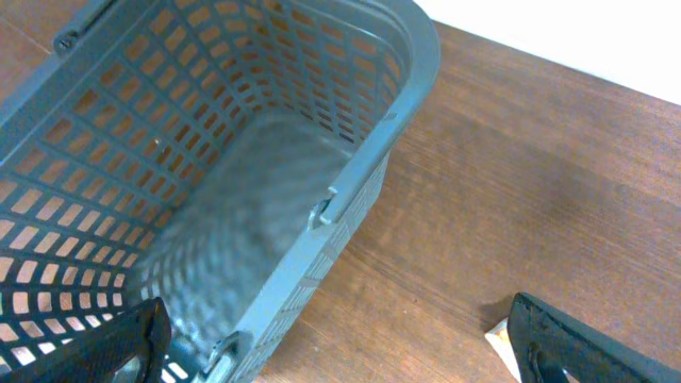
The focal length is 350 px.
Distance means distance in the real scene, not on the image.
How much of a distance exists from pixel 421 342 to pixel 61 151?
0.448m

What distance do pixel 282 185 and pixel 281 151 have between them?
5.4 cm

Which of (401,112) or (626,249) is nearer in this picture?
(401,112)

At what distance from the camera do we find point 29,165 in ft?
1.044

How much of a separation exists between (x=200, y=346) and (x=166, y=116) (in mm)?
291

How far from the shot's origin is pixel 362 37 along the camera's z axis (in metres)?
0.294

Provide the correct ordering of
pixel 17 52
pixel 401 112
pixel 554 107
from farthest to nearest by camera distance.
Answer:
pixel 17 52 > pixel 554 107 > pixel 401 112

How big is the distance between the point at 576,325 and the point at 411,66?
199 millimetres

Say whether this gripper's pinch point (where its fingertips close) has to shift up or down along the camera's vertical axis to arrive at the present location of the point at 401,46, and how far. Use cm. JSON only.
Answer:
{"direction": "up", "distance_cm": 14.3}

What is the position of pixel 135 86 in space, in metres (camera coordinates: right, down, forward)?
(-0.218, -0.112, 0.363)

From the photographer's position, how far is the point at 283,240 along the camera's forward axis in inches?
18.57

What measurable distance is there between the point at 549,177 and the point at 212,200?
47.8 cm

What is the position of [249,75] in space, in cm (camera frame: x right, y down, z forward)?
(-12.4, -15.9, 46.4)

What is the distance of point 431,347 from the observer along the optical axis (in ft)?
1.415

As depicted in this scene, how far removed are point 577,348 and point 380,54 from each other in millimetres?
269

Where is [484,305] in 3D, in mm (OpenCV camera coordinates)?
(182, 144, 438)

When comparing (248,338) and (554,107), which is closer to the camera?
(248,338)

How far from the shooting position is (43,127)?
1.007 feet

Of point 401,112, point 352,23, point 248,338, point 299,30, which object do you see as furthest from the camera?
point 299,30

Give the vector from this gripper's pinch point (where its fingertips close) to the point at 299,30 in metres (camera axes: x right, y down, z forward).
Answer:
(-0.041, -0.194, 0.245)

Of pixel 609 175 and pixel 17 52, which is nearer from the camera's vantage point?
pixel 609 175

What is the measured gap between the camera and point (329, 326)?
1.499ft

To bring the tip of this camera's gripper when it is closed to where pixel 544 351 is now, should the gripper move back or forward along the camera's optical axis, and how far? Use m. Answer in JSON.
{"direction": "back", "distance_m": 0.018}

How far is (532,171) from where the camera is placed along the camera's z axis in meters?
0.485

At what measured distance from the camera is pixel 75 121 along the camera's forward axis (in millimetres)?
324

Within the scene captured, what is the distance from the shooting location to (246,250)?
474 mm

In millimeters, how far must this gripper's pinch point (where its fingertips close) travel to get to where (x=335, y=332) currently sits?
388
